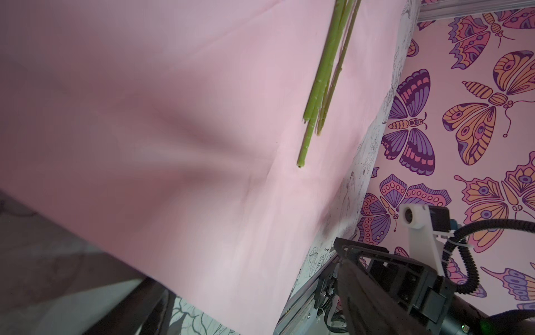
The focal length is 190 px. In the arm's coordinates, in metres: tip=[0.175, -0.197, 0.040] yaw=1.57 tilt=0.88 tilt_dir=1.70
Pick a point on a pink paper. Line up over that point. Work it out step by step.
Pink paper: at (155, 97)
Where the gripper would land: (211, 239)
Gap right in the image ~ -0.021 m
Gap up in the image ~ 0.077 m
Image right, in the arm's axes = (cos(yaw), sin(yaw)) = (cos(1.57), sin(1.57)) = (0.001, 1.000)
Image up, in the arm's axes = (-sin(yaw), cos(yaw)) = (-1.000, 0.001)
Move = gap right * image right + gap up * image up = -0.021 * (0.001, 1.000) + 0.077 * (-1.000, 0.001) = (-0.077, -0.021) m
Target = tip + move = (0.175, -0.197) + (-0.077, -0.021) = (0.098, -0.218) m
Length of the move = sqrt((-0.077)**2 + (-0.021)**2) = 0.080 m
Lined up before the move (within 0.02 m)? 0.080 >= 0.02, so no
